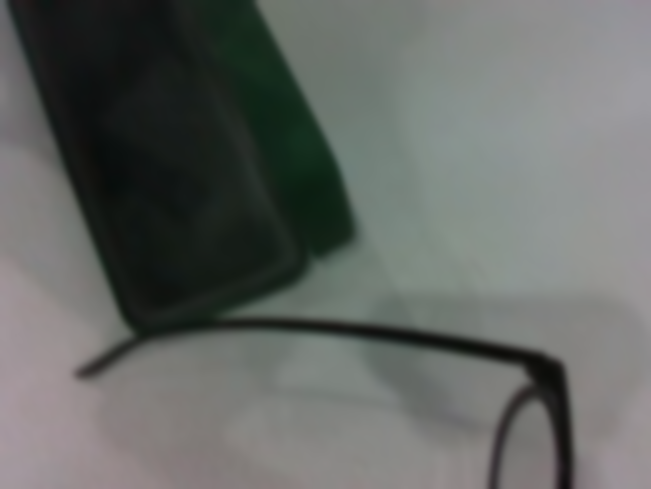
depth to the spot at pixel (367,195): 24cm
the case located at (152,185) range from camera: 22cm
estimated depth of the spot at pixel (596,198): 25cm
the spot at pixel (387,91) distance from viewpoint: 25cm
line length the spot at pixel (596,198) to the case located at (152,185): 17cm
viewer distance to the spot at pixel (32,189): 23cm
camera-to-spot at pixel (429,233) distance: 24cm
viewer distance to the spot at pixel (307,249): 22cm
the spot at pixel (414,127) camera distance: 25cm
